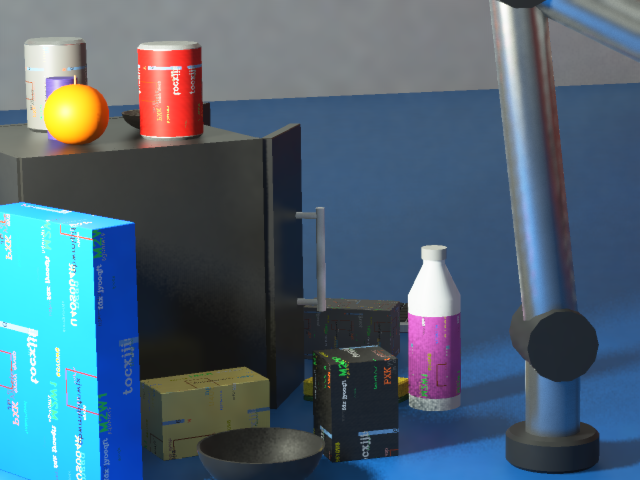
Based on this photo, what's the distance between the bottle at pixel (434, 335) and the box at pixel (352, 325)?
A. 0.8 m
B. 0.4 m
C. 0.3 m
D. 0.5 m
C.
Based on this photo, what's the distance between the bowl at pixel (261, 451) and the surface at (603, 35)?
A. 0.9 m
B. 1.3 m
C. 2.0 m
D. 0.6 m
D.
Based on this photo, what's the distance between the surface at (75, 464) and the surface at (24, 439) (m)? A rough figure will do.
0.1 m
Based on this photo, what's the distance between the surface at (573, 355) and the surface at (52, 370)?
A. 0.3 m
B. 0.5 m
B.
Is the box at pixel (352, 325) at a shallower depth than the surface at (19, 365)?
A. No
B. Yes
A.
